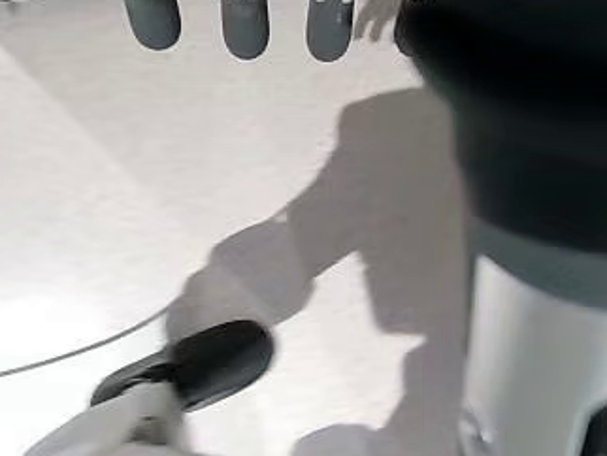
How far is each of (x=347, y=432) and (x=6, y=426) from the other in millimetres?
355

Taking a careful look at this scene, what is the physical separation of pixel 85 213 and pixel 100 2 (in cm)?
24.2

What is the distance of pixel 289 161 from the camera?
66.5 cm

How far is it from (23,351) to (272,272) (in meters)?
0.272

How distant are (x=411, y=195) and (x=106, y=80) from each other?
14.74 inches

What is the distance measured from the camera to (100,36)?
2.093ft

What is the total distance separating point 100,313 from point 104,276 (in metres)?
0.040

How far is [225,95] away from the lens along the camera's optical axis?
2.167 ft

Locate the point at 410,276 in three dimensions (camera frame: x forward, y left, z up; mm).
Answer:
(672, -121, -54)

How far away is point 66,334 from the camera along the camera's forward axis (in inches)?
23.74

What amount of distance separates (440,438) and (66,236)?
0.465 meters

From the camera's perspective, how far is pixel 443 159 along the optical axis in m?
0.696

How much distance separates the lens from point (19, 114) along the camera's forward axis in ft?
2.020

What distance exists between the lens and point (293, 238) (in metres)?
0.656

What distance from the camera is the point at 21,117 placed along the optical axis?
2.020 ft

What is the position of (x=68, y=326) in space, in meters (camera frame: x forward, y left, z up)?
(0.604, 0.248, -0.103)

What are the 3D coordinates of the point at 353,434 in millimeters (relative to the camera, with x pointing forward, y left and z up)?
(649, -53, -225)

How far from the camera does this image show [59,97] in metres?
0.624
